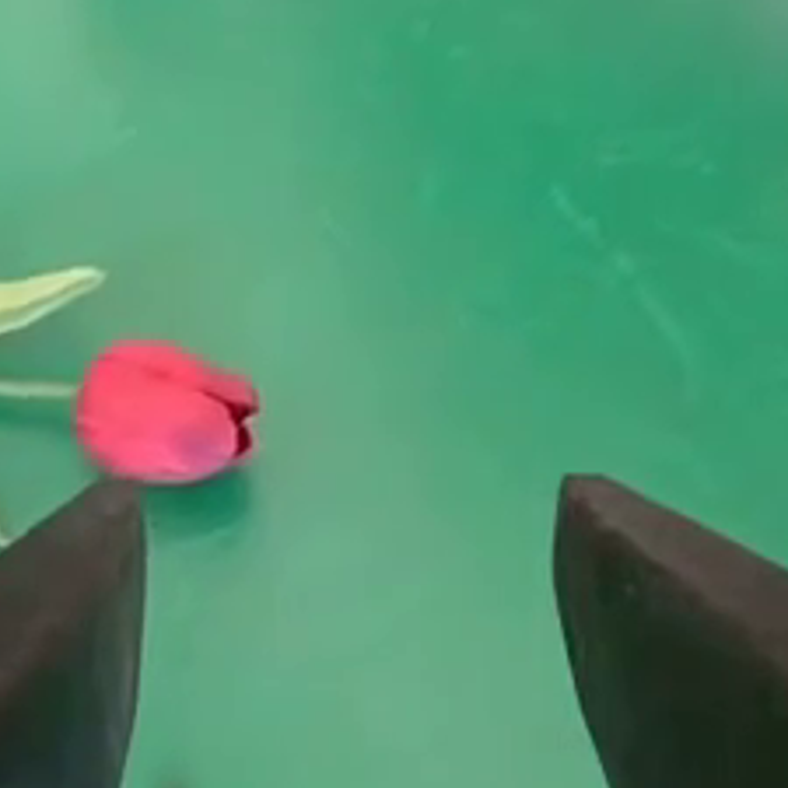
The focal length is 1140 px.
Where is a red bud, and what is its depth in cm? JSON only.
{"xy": [162, 411], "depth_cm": 27.6}
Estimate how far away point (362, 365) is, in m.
0.317
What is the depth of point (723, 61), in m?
0.377
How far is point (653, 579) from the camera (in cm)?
8.5
